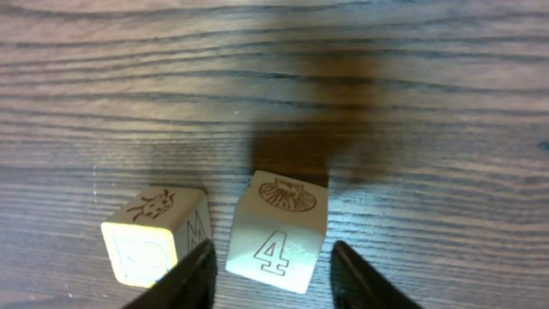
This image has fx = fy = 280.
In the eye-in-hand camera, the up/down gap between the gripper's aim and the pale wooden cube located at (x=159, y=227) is 0.006 m up.
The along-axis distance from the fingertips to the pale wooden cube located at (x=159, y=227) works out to 0.007 m.
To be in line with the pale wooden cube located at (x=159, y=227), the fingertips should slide 0.040 m left.
